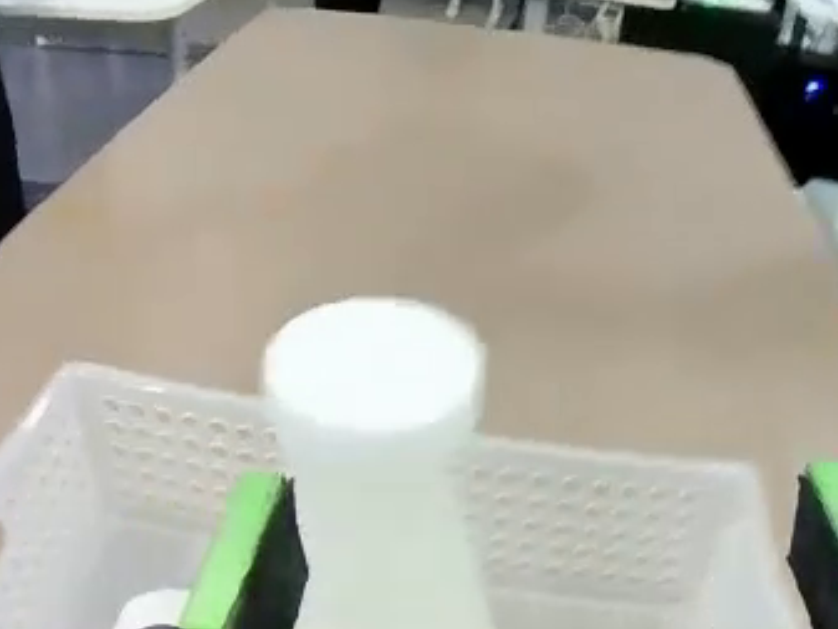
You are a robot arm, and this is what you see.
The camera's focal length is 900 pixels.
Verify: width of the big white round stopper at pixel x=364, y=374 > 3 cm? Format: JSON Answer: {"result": true}
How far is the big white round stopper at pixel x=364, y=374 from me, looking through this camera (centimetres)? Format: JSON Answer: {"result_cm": 20}
